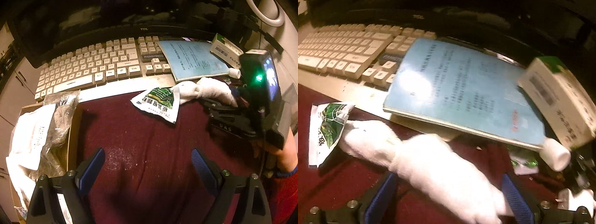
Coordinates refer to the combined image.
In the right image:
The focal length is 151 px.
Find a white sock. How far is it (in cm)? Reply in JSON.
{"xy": [430, 165], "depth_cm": 9.2}
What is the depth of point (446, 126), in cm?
13.8
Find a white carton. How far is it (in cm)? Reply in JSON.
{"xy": [560, 100], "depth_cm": 11.6}
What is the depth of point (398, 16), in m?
0.184
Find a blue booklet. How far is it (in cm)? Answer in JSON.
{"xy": [462, 90], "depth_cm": 14.9}
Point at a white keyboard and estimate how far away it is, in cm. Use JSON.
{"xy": [345, 50], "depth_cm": 17.0}
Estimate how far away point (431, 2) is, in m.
0.164
